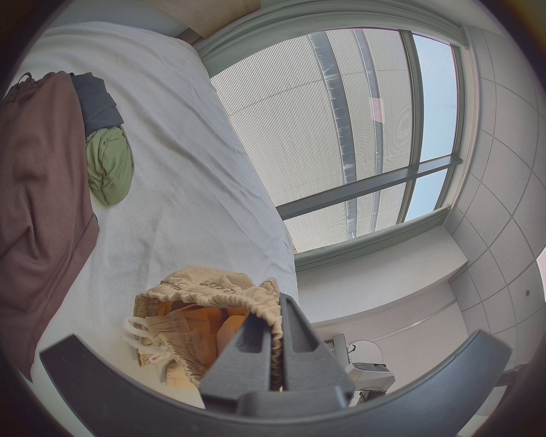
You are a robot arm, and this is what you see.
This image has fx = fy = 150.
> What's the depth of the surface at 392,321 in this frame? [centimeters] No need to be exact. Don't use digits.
One hundred sixty-four centimetres.
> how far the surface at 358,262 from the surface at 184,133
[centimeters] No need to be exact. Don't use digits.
Two hundred thirty-nine centimetres.
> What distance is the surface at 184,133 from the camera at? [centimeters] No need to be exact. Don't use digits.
Thirty-nine centimetres.
